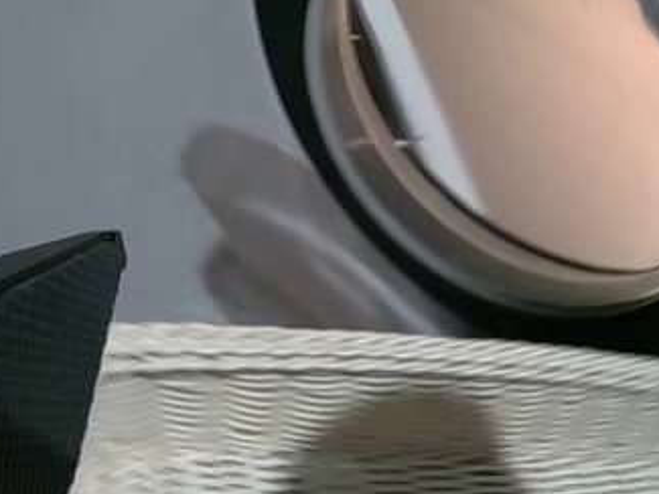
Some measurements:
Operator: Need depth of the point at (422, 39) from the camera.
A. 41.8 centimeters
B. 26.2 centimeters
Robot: A
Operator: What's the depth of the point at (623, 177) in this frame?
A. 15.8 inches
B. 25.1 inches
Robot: A
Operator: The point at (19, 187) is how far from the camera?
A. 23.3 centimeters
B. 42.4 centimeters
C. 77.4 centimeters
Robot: C
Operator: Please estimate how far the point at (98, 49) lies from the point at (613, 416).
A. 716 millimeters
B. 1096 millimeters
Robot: A
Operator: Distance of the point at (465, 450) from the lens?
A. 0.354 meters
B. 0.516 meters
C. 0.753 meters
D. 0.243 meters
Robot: A
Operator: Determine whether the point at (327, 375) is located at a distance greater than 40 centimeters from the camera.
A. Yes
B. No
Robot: B
